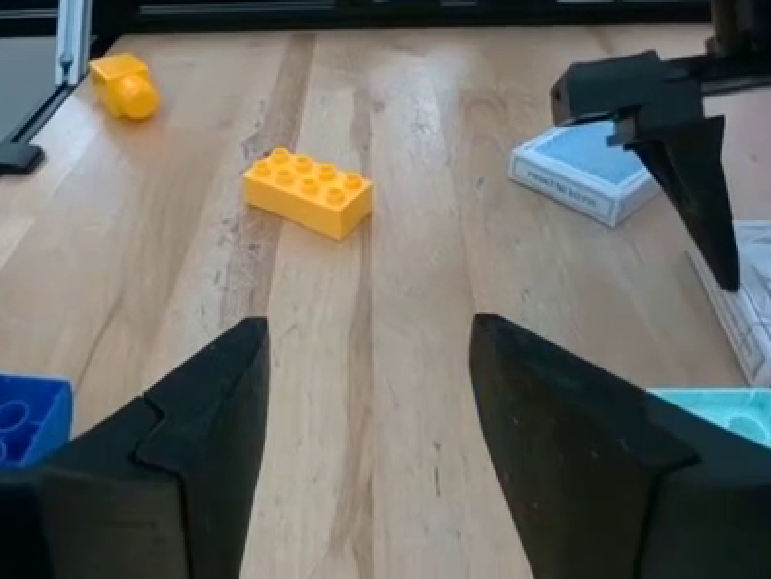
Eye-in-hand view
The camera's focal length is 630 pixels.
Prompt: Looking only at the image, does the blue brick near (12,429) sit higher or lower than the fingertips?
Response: The blue brick near (12,429) is lower in the image.

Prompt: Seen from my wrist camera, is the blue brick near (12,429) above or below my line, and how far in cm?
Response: A correction of 8.2cm down.

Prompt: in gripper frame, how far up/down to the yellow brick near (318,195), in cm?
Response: Move 4.2cm down.

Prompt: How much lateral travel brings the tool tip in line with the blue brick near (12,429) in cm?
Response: Probably 11.1cm to the left.

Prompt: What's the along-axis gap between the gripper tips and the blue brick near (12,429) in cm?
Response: Approximately 7.9cm.

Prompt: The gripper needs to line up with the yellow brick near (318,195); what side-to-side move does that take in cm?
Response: 0.6cm to the left, roughly.

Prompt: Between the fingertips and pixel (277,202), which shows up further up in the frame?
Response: Pixel (277,202) is further up in the frame.

